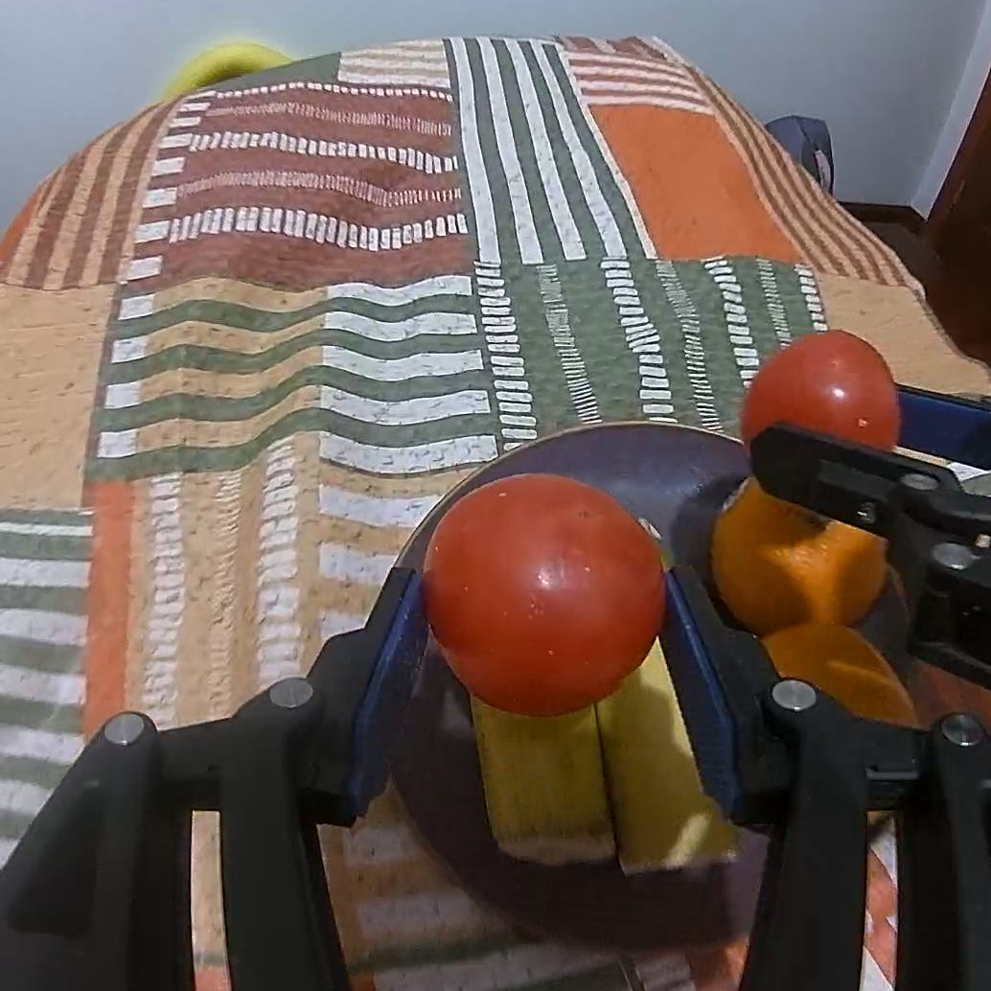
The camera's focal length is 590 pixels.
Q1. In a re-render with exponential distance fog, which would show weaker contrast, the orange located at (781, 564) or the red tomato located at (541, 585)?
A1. the orange

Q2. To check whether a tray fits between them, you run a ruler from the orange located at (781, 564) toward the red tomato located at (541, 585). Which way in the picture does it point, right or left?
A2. left

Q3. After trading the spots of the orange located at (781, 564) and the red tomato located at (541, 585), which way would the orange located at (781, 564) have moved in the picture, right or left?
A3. left

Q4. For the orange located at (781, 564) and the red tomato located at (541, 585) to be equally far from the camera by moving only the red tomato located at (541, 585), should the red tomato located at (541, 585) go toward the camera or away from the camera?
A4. away from the camera

